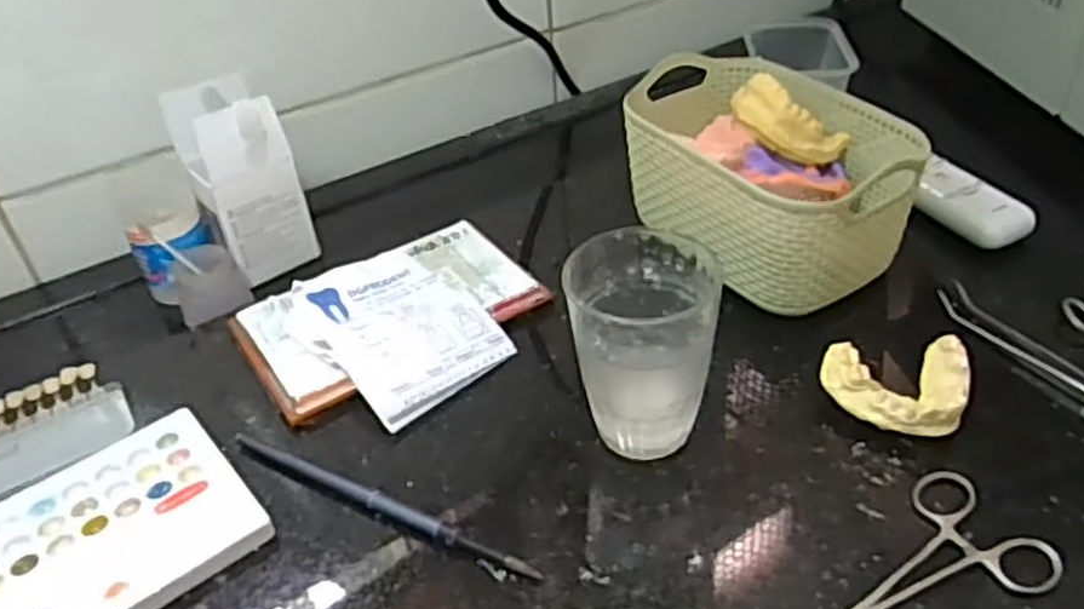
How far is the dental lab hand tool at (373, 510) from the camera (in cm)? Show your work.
Opposite edges: (236, 443), (542, 581)
Actual size across the view ≈ 14.9 cm
Apparent size = √((542 − 236)² + (581 − 443)²) = 336 px
Focal length ≈ 880 px
Distance from the camera = focal length × actual size ÷ apparent size = 880 × 14.9 ÷ 336 = 39.0 cm
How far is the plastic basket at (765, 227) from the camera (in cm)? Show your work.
Opposite edges: (622, 112), (904, 234)
Actual size across the view ≈ 18.4 cm
Apparent size = √((904 − 622)² + (234 − 112)²) = 307 px
Distance from the camera = focal length × actual size ÷ apparent size = 880 × 18.4 ÷ 307 = 52.7 cm
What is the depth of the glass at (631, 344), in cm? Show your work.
Opposite edges: (637, 226), (637, 462)
Actual size across the view ≈ 11.0 cm
Apparent size = 462 − 226 = 236 px
Distance from the camera = focal length × actual size ÷ apparent size = 880 × 11.0 ÷ 236 = 41.0 cm
